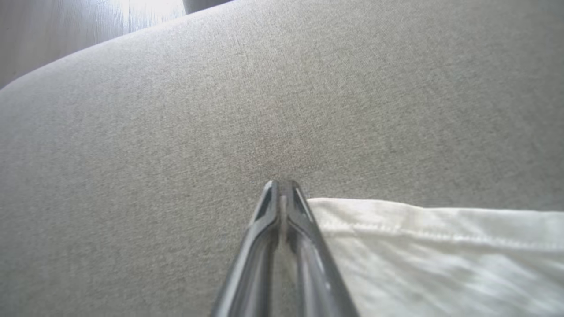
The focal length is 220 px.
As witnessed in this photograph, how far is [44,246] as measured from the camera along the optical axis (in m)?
0.114

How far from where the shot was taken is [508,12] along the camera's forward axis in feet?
0.459

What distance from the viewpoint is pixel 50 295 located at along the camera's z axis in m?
0.101

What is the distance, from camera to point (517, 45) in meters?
0.128
